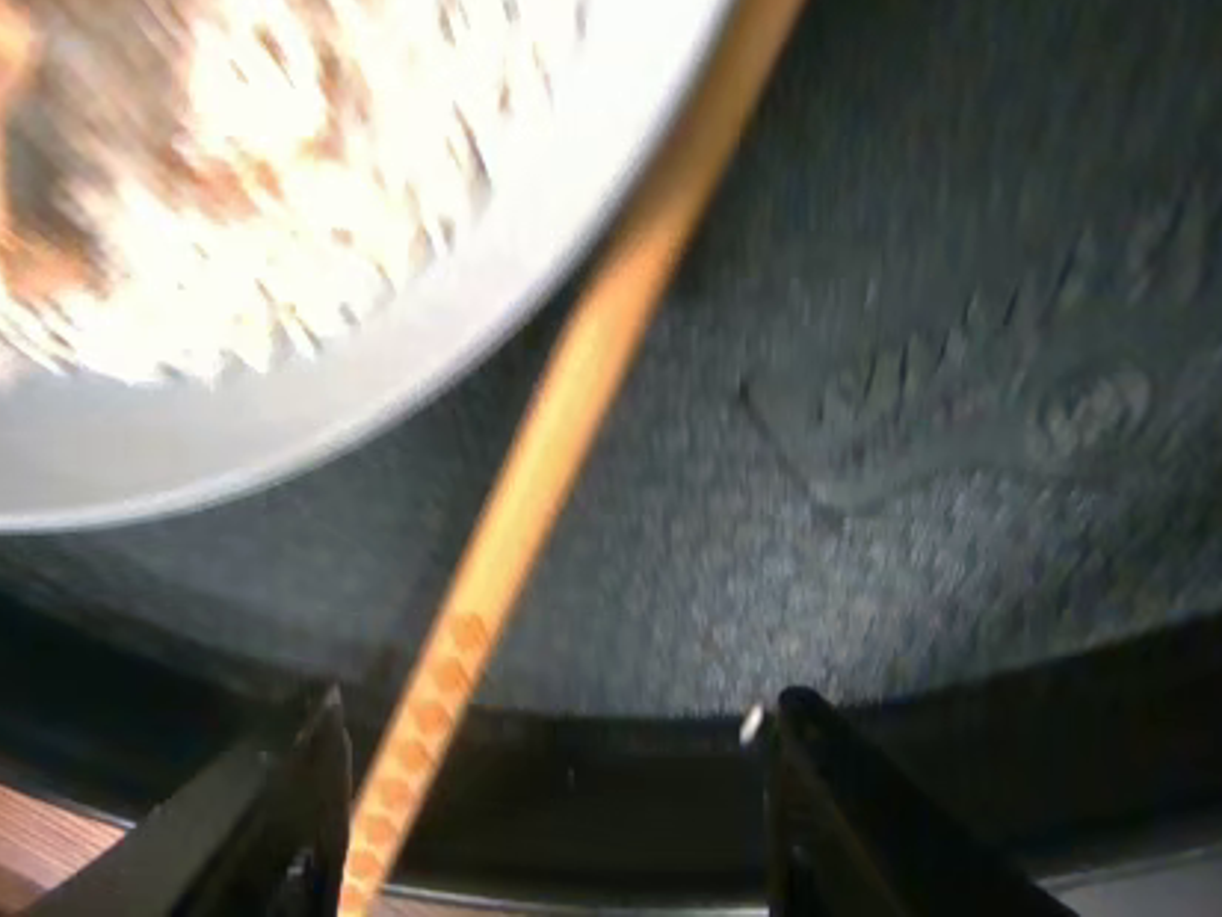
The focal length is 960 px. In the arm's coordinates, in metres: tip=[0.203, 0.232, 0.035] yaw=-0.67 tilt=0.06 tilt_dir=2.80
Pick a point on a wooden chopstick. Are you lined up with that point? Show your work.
Wooden chopstick: at (599, 341)
Going straight down, the gripper lands at: (560, 500)
Offset right in the picture ≈ 0.004 m
Offset up in the picture ≈ 0.029 m
Picture right, in the arm's axes = (cos(yaw), sin(yaw)) = (cos(-0.67), sin(-0.67)) = (0.784, -0.621)
Picture up, in the arm's axes = (-sin(yaw), cos(yaw)) = (0.621, 0.784)
Move = offset right · picture right + offset up · picture up = 0.004 · (0.784, -0.621) + 0.029 · (0.621, 0.784) = (0.021, 0.020) m
New position = tip + move = (0.203, 0.232) + (0.021, 0.020) = (0.224, 0.252) m
Distance to move = √(0.021² + 0.020²) = 0.029 m
Lined up (within 0.02 m)? 0.029 ≥ 0.02, so no
